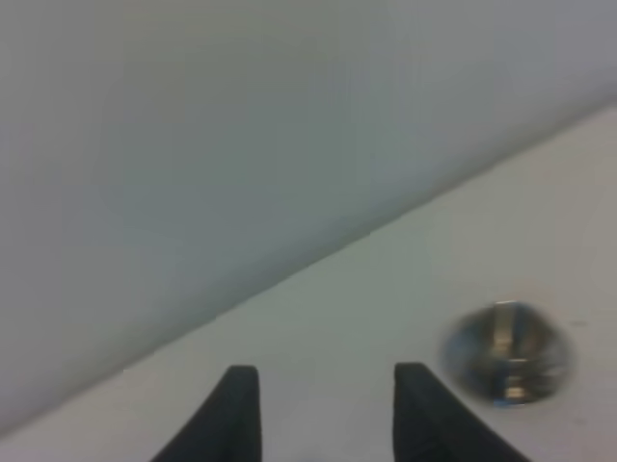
The 3D distance between the spot at pixel column 534, row 387 and the spot at pixel column 33, row 76 comes to 40 centimeters.
The estimated depth of the spot at pixel column 531, row 123 from the camera is 67 centimeters.
Checking the spot at pixel column 242, row 135 against the spot at pixel column 550, row 123, the farther from the camera turns out to be the spot at pixel column 550, row 123.
The depth of the spot at pixel column 33, row 76 is 38 centimeters.
The distance from the camera to the spot at pixel column 291, row 230 comes out to 58 centimeters.
The distance of the spot at pixel column 531, row 123 from the spot at pixel column 550, row 123 is about 3 centimeters.
